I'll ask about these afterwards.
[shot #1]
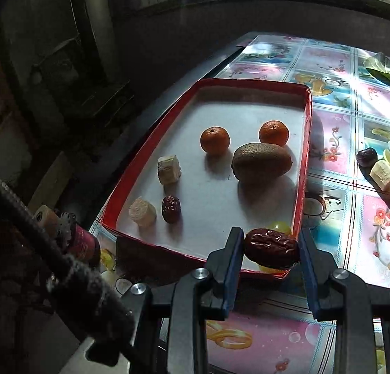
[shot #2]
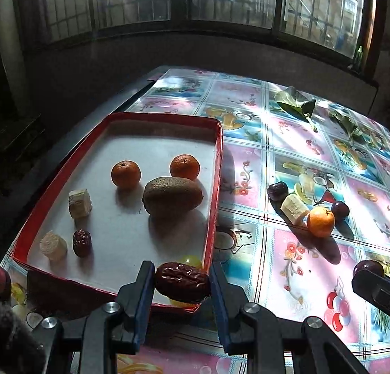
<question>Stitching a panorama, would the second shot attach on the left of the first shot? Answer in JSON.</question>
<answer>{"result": "no"}</answer>
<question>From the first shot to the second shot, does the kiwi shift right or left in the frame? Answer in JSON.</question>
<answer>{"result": "left"}</answer>
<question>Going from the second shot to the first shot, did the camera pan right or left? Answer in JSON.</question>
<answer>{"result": "left"}</answer>
